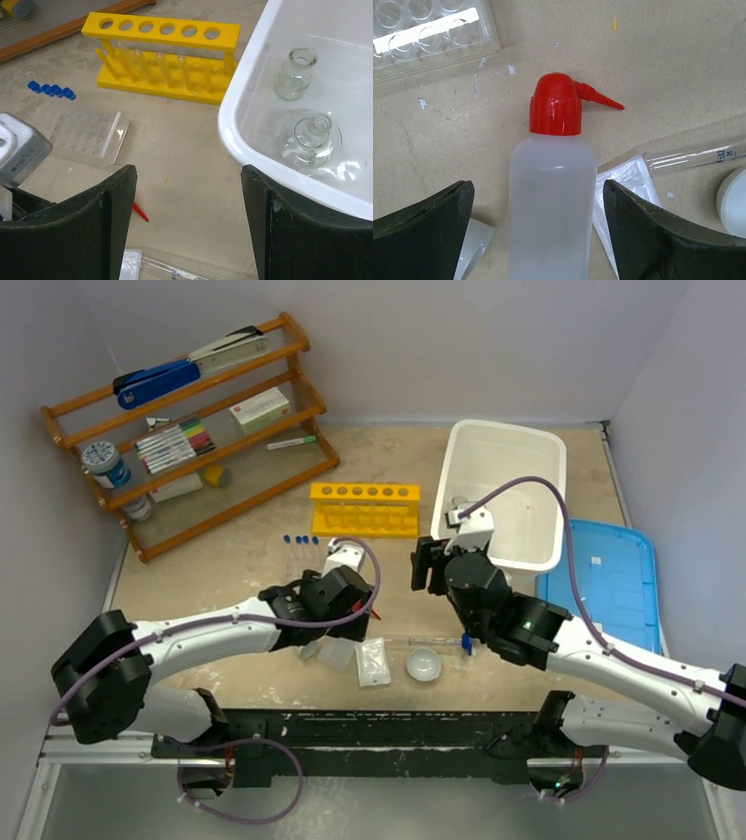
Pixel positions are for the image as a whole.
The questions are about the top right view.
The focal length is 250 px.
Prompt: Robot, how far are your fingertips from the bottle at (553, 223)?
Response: From the end effector fingertips to the bottle at (553, 223) it is 0.031 m.

